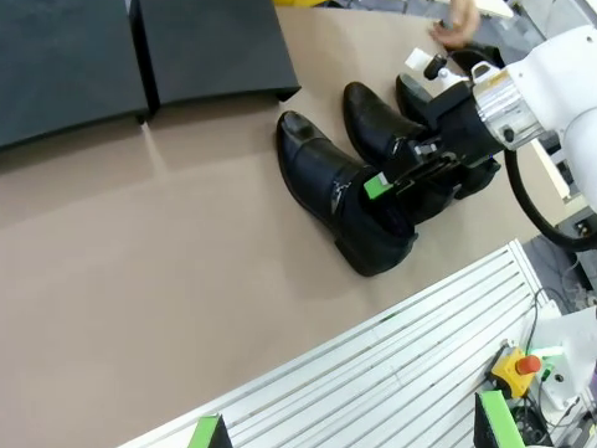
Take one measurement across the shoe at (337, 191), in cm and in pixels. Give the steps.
Actual size: about 9.7 cm
Edge pixels: (312, 213), (367, 167)
Size in the image = sqrt((367 - 312)^2 + (213 - 167)^2) = 72 px
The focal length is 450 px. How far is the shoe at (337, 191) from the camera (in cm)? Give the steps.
Distance from the camera = focal length * actual size / size in the image = 450 * 9.7 / 72 = 60.6 cm
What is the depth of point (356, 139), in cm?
70.7
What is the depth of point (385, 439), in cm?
72.8
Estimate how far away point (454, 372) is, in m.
0.847
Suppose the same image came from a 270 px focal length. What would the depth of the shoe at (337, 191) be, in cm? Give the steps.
Distance from the camera = focal length * actual size / size in the image = 270 * 9.7 / 72 = 36.4 cm
